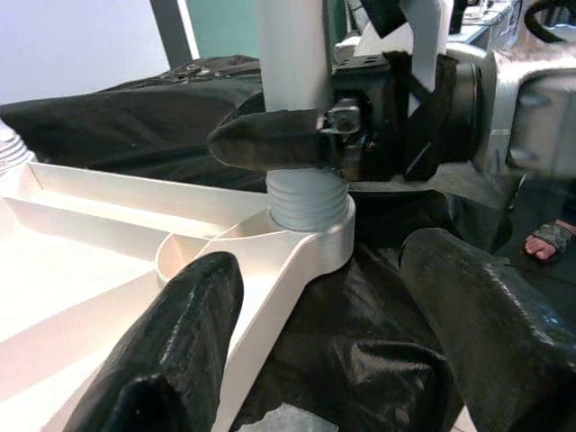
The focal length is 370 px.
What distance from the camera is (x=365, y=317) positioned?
0.196m

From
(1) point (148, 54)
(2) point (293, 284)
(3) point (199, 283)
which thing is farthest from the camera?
(1) point (148, 54)

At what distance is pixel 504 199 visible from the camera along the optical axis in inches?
10.33

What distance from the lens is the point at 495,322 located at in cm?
6.6

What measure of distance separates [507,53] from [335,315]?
0.150 metres

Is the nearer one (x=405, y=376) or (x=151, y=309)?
(x=151, y=309)

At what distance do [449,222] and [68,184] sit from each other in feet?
0.990

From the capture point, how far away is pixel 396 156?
17.3cm

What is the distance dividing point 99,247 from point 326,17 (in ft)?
0.693

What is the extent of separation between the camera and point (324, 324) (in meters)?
0.197

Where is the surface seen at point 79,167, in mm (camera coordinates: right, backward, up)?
(-215, -373, 48)

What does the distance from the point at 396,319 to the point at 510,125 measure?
108 millimetres

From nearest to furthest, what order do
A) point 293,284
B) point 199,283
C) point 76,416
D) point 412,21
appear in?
point 76,416 → point 199,283 → point 412,21 → point 293,284

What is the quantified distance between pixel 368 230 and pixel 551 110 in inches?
4.89

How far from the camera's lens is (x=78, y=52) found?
2.037 feet

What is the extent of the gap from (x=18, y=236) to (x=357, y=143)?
10.59 inches

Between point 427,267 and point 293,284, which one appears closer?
point 427,267

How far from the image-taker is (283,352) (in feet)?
0.617

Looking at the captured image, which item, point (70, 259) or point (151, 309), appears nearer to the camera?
point (151, 309)

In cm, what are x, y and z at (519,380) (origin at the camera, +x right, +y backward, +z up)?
(3.8, -6.0, -2.8)

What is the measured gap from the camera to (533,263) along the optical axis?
1.034 metres

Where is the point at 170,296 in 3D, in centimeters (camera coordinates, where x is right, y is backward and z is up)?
(-2.4, -7.3, -1.6)

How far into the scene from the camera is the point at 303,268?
20.8cm
